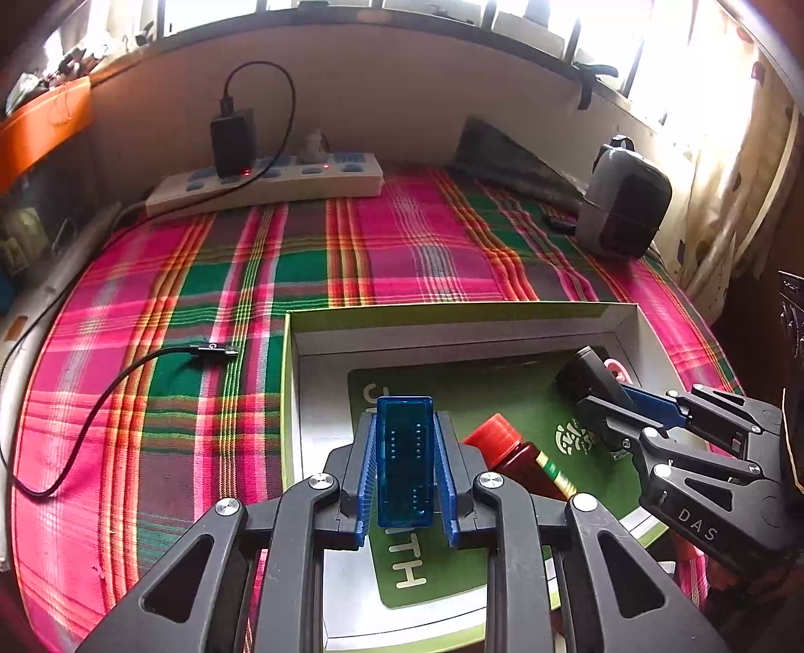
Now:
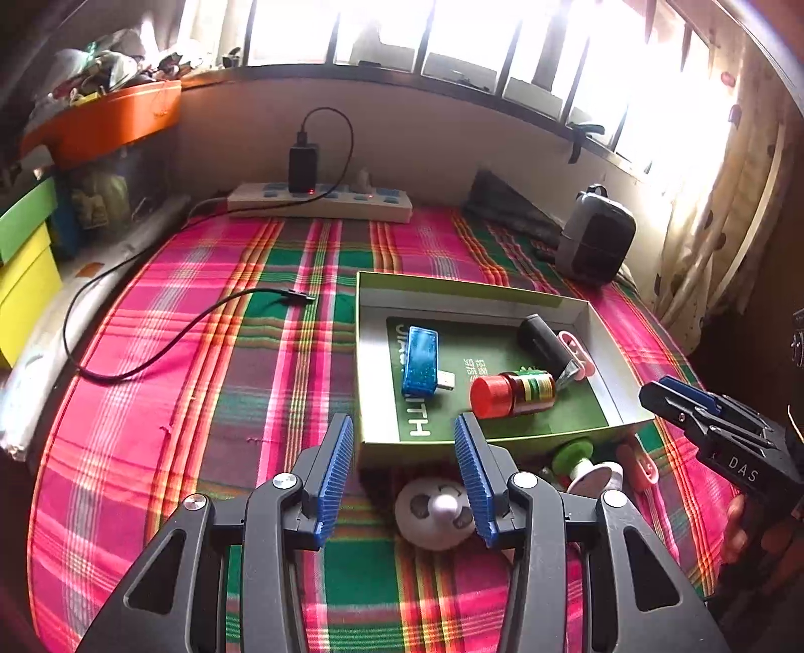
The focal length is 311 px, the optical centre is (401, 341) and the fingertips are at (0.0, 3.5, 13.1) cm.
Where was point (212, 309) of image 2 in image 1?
[114, 386]
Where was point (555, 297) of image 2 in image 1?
[598, 304]
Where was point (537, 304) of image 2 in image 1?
[575, 316]
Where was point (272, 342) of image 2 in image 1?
[184, 441]
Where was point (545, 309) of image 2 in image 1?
[584, 321]
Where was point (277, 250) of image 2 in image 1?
[198, 267]
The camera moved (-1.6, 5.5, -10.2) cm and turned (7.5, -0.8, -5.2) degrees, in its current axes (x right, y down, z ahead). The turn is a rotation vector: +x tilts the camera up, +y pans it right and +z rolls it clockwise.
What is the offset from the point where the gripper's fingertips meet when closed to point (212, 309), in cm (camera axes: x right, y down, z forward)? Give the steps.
Match in image 1: (114, 386)
Lens distortion: too large to triangulate
Depth by eye ≈ 20.9 cm
Right of the camera ≈ -14.7 cm
Down from the camera ≈ -2.5 cm
Offset = (right, down, depth) − fingertips = (-14.7, -2.5, 20.9) − (0.0, 3.5, 13.1) = (-14.7, -6.0, 7.8) cm
Would closing now pinch that exact spot? no
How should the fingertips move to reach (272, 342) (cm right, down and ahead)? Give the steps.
Match in image 1: (184, 441)
Lens distortion: too large to triangulate
Depth by eye ≈ 21.9 cm
Right of the camera ≈ -9.7 cm
Down from the camera ≈ 0.1 cm
Offset = (right, down, depth) − fingertips = (-9.7, 0.1, 21.9) − (0.0, 3.5, 13.1) = (-9.7, -3.4, 8.8) cm
Would closing now pinch that exact spot? no
